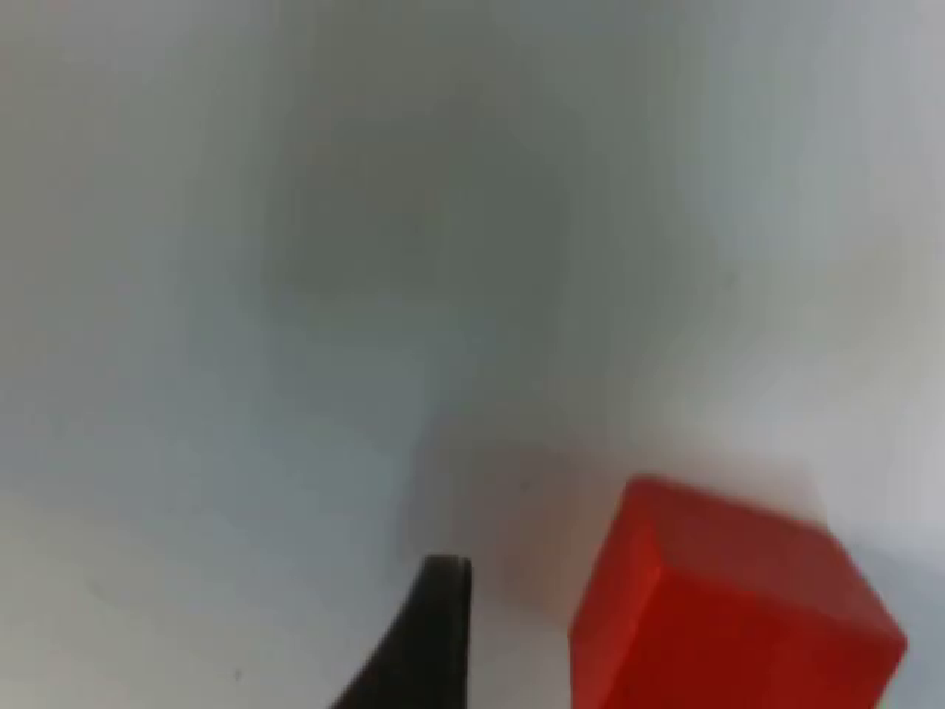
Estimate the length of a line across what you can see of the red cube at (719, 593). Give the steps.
Real size ~ 6.5 cm
Opposite edges: (585, 593), (874, 593)
Size in the image = 874 - 585 = 289 px
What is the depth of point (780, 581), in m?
0.175
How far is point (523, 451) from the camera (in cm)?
21.9
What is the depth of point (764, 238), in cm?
20.0
